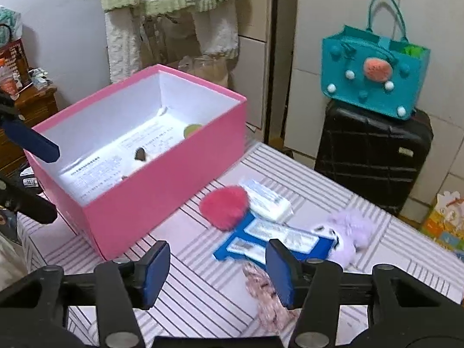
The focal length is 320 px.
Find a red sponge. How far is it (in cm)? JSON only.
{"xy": [224, 206], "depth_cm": 40.0}
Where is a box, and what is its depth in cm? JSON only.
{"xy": [145, 111], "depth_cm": 57.5}
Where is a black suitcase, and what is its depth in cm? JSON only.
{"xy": [373, 154], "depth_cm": 88.0}
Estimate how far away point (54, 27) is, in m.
1.26
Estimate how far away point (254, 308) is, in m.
0.33
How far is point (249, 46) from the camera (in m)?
1.30
